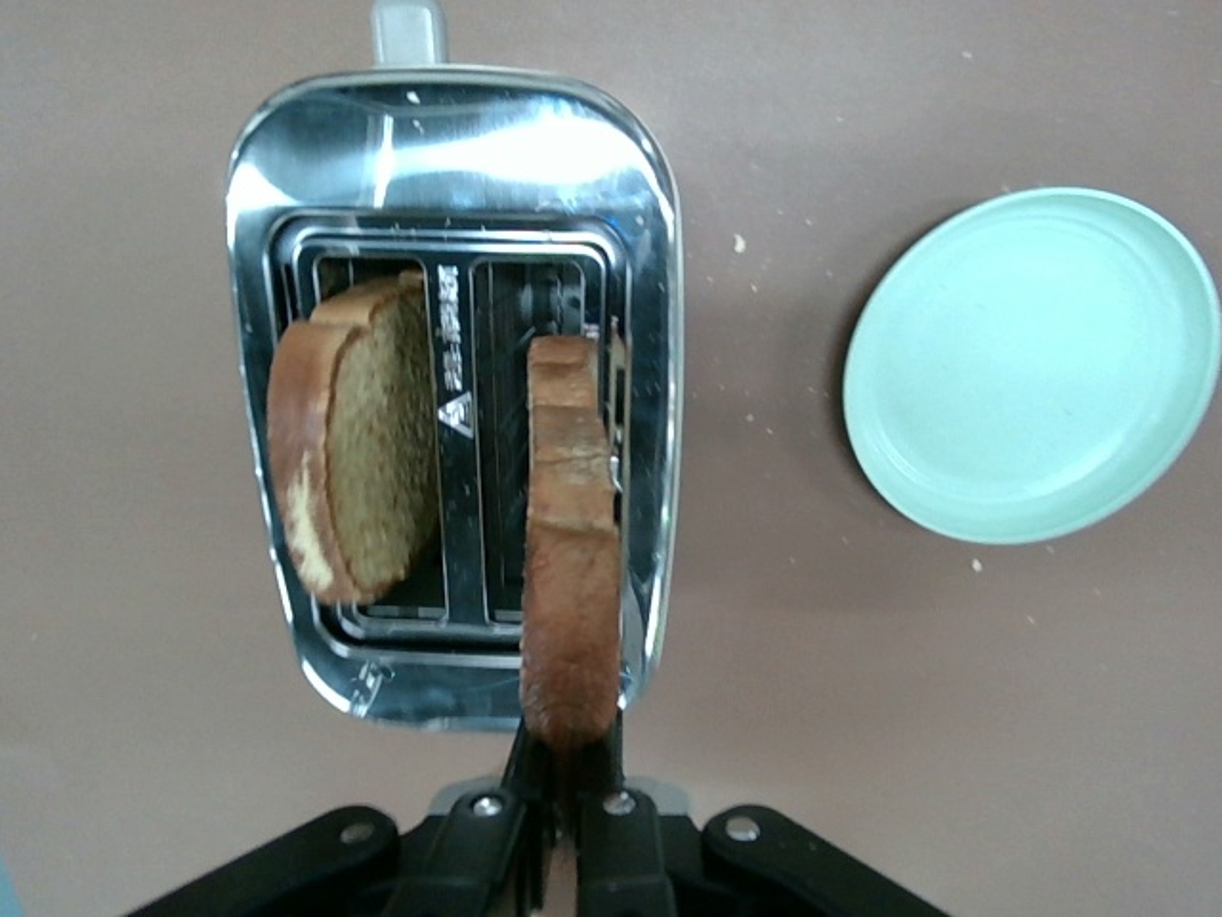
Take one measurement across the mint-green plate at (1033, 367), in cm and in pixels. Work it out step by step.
True size ~ 19.8 cm
Opposite edges: (1032, 191), (1032, 539)
Size in the image = 539 - 191 = 348 px
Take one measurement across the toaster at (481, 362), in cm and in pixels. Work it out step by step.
True size ~ 15.1 cm
Opposite edges: (243, 374), (680, 353)
Size in the image = sqrt((680 - 243)**2 + (374 - 353)**2) = 438 px
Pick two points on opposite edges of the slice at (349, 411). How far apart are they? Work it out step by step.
True size ~ 10.4 cm
Opposite edges: (343, 292), (360, 603)
Size in the image = sqrt((360 - 343)**2 + (603 - 292)**2) = 311 px
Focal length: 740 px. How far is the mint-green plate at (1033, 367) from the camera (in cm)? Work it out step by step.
Distance = focal length * true size / size in the image = 740 * 19.8 / 348 = 42.1 cm
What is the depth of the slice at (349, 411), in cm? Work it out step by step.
Distance = focal length * true size / size in the image = 740 * 10.4 / 311 = 24.7 cm
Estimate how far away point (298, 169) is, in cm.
22.9
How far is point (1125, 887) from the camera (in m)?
0.559
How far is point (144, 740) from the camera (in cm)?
54.4
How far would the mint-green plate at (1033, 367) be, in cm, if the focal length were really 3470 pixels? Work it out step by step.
Distance = focal length * true size / size in the image = 3470 * 19.8 / 348 = 197.4 cm
